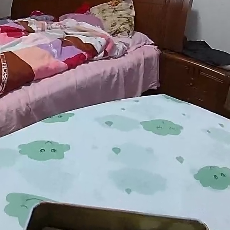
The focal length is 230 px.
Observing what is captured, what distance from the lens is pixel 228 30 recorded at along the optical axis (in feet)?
5.278

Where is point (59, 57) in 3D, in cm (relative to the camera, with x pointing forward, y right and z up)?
(107.9, -25.1, 28.1)

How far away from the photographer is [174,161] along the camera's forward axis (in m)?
0.307

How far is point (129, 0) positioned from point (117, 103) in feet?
5.084

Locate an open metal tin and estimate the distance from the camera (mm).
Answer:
(112, 213), 173 mm

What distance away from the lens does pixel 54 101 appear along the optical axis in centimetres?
91.5

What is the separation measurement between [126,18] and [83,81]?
0.890 metres

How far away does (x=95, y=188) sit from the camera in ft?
0.811

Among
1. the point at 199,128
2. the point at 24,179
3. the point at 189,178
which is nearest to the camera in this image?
the point at 24,179

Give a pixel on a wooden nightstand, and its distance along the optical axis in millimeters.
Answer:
(195, 76), 1538 millimeters

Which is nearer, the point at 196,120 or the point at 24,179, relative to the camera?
the point at 24,179

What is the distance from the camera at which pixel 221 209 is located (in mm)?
244

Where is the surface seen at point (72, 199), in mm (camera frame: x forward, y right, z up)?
(228, -43, -88)

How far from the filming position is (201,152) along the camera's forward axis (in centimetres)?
33.3

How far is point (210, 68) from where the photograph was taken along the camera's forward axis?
1.473 metres

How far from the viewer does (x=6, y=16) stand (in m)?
2.946

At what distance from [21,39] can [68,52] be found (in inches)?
10.23

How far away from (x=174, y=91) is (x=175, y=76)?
0.363 feet

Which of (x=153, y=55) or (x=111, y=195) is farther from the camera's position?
(x=153, y=55)
